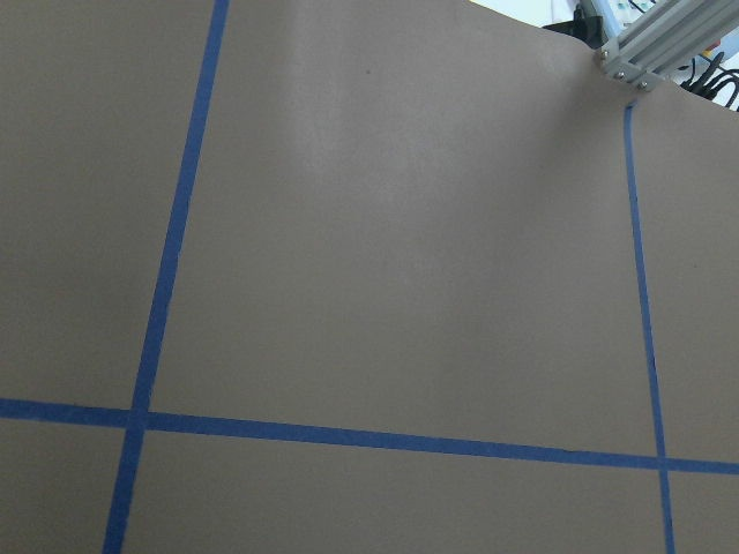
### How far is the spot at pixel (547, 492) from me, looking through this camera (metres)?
0.389 metres from the camera.

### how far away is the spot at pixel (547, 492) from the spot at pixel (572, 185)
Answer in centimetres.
roughly 26.4 centimetres

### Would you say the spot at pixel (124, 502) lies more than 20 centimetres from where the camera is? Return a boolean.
true

